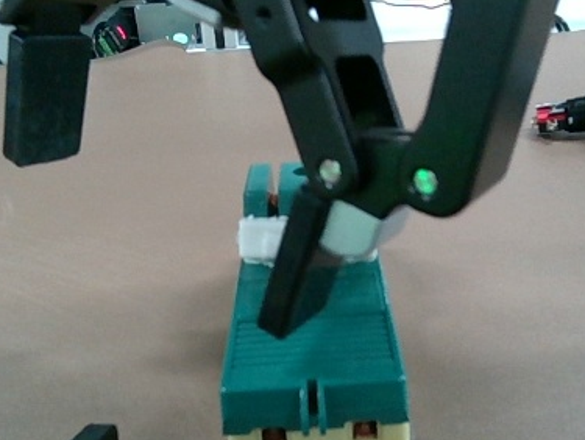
[request] What's the length of the vector from the point seen at (x=262, y=239) to the spot at (x=103, y=347)? Roughly is fine.
[reply] 8 cm.
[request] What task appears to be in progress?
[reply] Manipulating a teal device with a gripper
[request] Distance of the point seen at (x=262, y=239) from the lens? Roughly is fine.
[reply] 16 cm.
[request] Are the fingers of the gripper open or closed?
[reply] Open
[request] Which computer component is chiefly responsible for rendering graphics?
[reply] The graphics processing unit (GPU)
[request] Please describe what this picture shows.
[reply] A black robotic gripper is positioned over a teal and cream-coloured device with a white crosspiece, which rests on a brown surface.
[request] distance from camera to the spot at (x=103, y=347)? Roughly is fine.
[reply] 20 cm.
